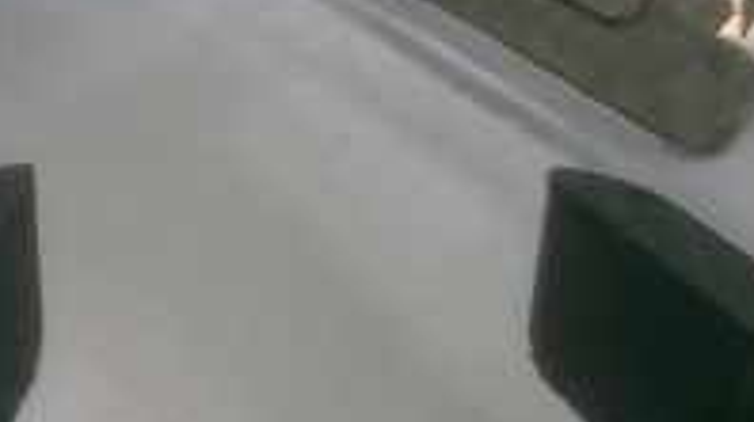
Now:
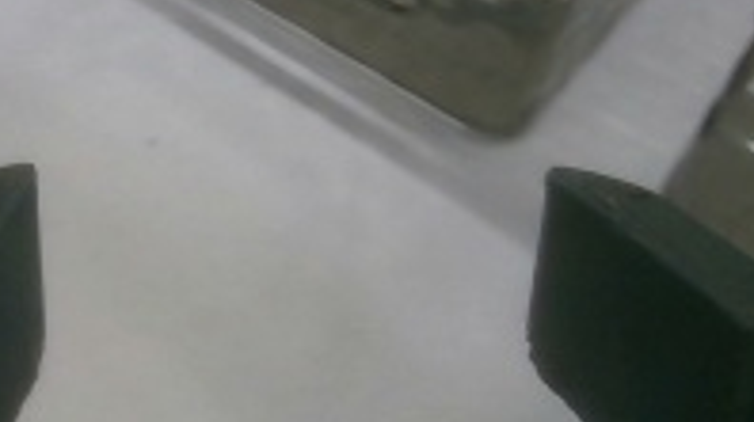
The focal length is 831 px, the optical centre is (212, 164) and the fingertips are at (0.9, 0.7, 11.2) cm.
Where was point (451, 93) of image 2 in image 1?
[650, 108]
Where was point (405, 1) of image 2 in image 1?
[615, 15]
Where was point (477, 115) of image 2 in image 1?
[677, 131]
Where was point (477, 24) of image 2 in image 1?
[691, 41]
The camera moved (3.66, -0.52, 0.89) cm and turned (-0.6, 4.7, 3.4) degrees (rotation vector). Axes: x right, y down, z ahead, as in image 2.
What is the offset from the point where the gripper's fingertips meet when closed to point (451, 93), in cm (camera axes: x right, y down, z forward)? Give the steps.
In image 1: (650, 108)
Lens distortion: small
Without the rotation = (650, 108) rotated by (0.6, -4.7, -3.4) degrees = (563, 79)
Disparity in x = 563 - 451 = 112 px
Pixels from centre = 563 - 212 = 351 px
Depth = (focal length · move right - pixels from centre · move ahead) / disparity = (831 · 3.66 - 351 · 0.89) / 112 = (3041.46 - 312.39) / 112 = 2729.07 / 112 = 24.4 cm
Right of the camera = (x - centre x) · depth / focal length = (451 - 212) · 24.4 / 831 = 7.0 cm
Down from the camera = (y - centre y) · depth / focal length = (93 - 164) · 24.4 / 831 = -2.1 cm
Offset = (right, down, depth) - fingertips = (7.0, -2.1, 24.4) - (0.9, 0.7, 11.2) = (6.1, -2.8, 13.2) cm
Would the fingertips close on that exact spot? no
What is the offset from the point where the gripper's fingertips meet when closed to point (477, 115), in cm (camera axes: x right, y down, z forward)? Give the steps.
In image 1: (677, 131)
Lens distortion: small
Without the rotation = (677, 131) rotated by (0.6, -4.7, -3.4) degrees = (589, 99)
Disparity in x = 589 - 477 = 112 px
Pixels from centre = 589 - 212 = 377 px
Depth = (focal length · move right - pixels from centre · move ahead) / disparity = (831 · 3.66 - 377 · 0.89) / 112 = (3041.46 - 335.53) / 112 = 2705.93 / 112 = 24.2 cm
Right of the camera = (x - centre x) · depth / focal length = (477 - 212) · 24.2 / 831 = 7.7 cm
Down from the camera = (y - centre y) · depth / focal length = (115 - 164) · 24.2 / 831 = -1.4 cm
Offset = (right, down, depth) - fingertips = (7.7, -1.4, 24.2) - (0.9, 0.7, 11.2) = (6.8, -2.1, 13.0) cm
Would the fingertips close on that exact spot? no
